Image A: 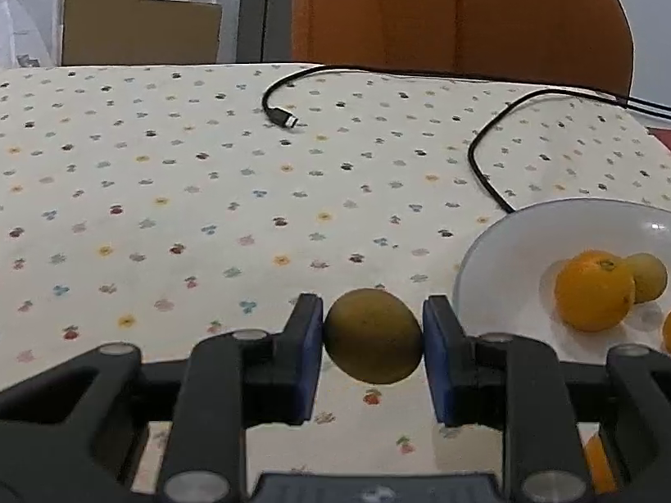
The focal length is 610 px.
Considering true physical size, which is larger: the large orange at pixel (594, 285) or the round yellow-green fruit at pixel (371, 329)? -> The large orange
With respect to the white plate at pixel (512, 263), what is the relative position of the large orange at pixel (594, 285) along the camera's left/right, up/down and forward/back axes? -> 1.4 in right, 0.4 in down, 0.5 in back
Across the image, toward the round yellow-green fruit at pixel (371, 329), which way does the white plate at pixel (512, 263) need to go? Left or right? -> Left
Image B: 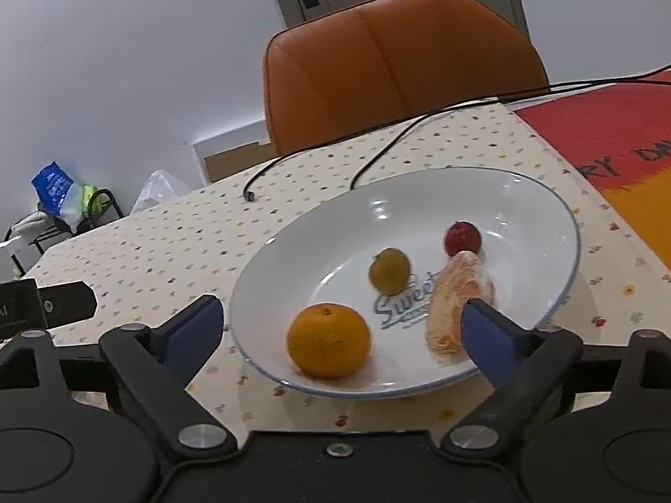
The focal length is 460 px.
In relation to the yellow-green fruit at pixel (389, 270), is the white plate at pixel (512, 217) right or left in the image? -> Right
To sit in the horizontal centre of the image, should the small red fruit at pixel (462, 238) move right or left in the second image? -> Left
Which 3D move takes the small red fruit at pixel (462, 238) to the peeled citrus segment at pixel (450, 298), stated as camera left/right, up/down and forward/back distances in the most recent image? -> 0.7 in left, 1.1 in down, 1.8 in back
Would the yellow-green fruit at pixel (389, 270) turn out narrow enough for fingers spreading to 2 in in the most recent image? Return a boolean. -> True
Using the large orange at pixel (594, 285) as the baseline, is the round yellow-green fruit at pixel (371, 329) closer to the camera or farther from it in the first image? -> Closer
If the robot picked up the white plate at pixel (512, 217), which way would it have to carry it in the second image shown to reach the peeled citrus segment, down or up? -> Down
